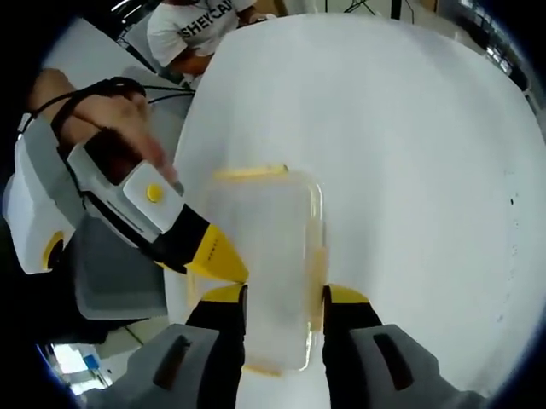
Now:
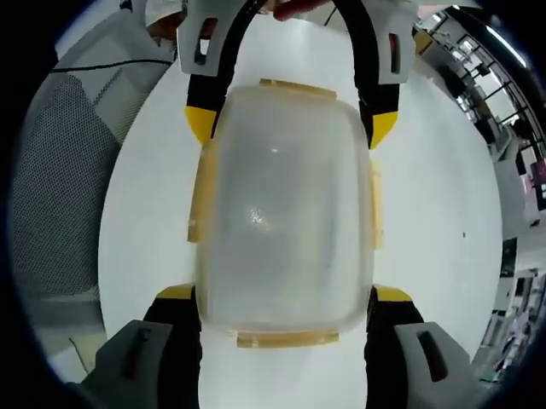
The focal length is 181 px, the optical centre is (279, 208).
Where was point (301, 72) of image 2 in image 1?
[300, 70]
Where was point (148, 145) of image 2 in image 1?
[190, 166]
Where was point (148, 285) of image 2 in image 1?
hidden
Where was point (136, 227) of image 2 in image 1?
hidden
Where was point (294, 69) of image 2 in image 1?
[294, 69]
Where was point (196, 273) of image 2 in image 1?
hidden
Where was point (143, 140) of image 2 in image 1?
[186, 163]
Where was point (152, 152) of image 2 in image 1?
[194, 171]
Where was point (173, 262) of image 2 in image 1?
hidden
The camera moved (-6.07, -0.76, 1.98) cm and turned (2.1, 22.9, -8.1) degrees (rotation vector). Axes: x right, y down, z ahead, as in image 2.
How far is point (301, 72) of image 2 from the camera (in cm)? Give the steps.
Same point in image 1: (300, 70)
Lens distortion: too large to triangulate
Depth by eye ≈ 21.1 cm
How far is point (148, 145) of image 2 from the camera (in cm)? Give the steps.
Same point in image 1: (190, 166)
Lens distortion: too large to triangulate
Depth by eye ≈ 16.2 cm
